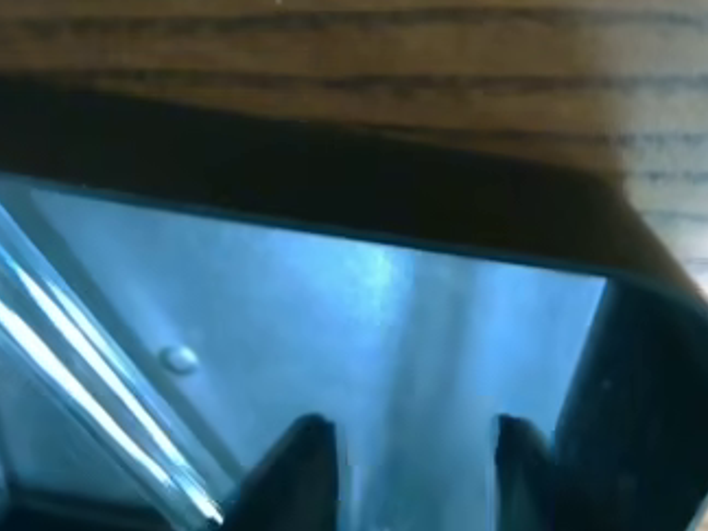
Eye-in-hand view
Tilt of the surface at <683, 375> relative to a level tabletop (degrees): 82 degrees
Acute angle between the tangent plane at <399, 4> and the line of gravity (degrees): 90 degrees
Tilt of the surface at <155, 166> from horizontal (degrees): 79 degrees
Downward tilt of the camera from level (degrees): 57 degrees
